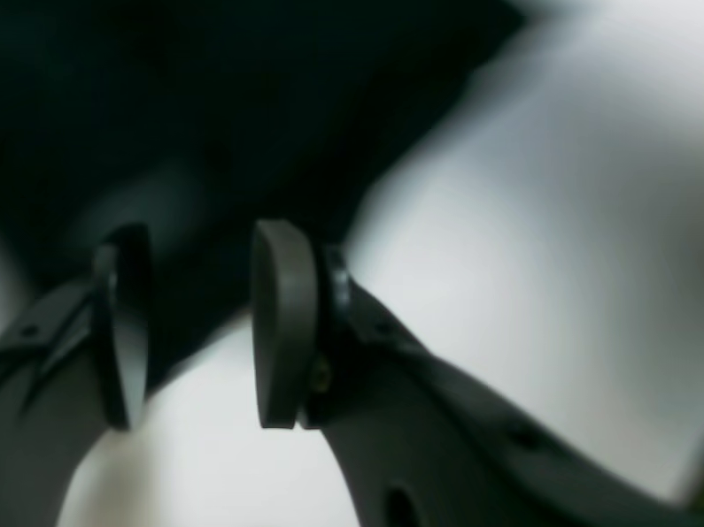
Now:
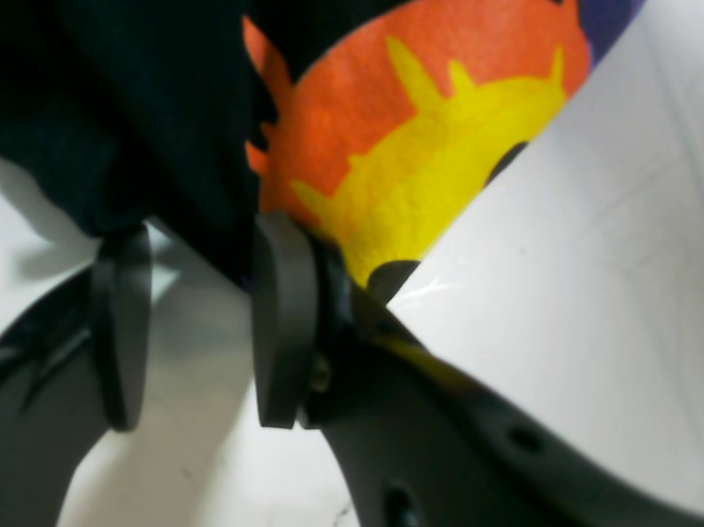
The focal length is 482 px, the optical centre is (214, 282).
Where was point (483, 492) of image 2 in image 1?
on the gripper
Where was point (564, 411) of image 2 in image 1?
hidden
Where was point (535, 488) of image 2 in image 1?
on the gripper
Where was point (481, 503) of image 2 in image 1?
on the gripper
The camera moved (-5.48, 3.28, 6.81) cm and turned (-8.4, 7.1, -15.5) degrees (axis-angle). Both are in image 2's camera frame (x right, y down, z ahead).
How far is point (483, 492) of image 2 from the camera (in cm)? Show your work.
Same point in image 1: it moves with the camera, so can't triangulate
Estimated depth ≈ 5.6 cm
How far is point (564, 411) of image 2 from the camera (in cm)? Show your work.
Same point in image 1: hidden, so can't triangulate
Estimated depth ≈ 12.4 cm
